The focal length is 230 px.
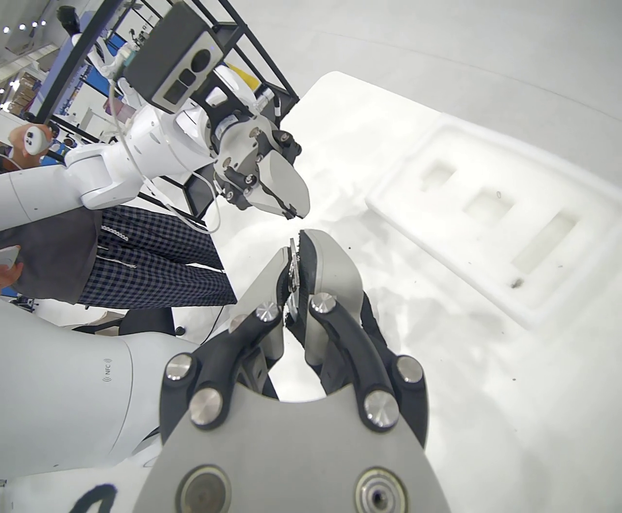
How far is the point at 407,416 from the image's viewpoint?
0.060 meters

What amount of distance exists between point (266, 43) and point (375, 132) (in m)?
2.581

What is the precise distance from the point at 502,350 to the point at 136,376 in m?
0.563

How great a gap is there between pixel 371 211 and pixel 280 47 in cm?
244.0

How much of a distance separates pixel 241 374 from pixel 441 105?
55.22 inches

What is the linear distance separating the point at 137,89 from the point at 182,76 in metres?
0.033

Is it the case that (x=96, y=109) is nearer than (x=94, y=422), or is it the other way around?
(x=94, y=422)

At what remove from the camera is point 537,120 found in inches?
32.06

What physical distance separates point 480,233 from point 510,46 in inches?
52.13

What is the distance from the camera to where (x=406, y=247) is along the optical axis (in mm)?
401

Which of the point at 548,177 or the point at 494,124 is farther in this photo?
the point at 494,124

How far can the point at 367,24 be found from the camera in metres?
1.504

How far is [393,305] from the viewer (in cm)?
38.7

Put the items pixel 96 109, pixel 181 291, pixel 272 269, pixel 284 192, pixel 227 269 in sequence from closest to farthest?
pixel 272 269
pixel 284 192
pixel 227 269
pixel 181 291
pixel 96 109

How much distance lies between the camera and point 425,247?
36.6 centimetres

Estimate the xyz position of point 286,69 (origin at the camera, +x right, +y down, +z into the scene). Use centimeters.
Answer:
(-11.8, -150.5, 187.3)

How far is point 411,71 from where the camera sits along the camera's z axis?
1201 millimetres

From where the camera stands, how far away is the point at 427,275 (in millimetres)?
370

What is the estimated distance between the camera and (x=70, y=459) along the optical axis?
0.957 feet

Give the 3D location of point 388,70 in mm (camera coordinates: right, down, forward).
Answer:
(511, -1054, 1294)

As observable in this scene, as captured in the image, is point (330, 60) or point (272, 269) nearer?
point (272, 269)

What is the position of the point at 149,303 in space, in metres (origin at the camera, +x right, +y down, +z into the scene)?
(-0.539, 0.192, 0.820)

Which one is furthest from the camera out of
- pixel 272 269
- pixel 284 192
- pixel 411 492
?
pixel 284 192
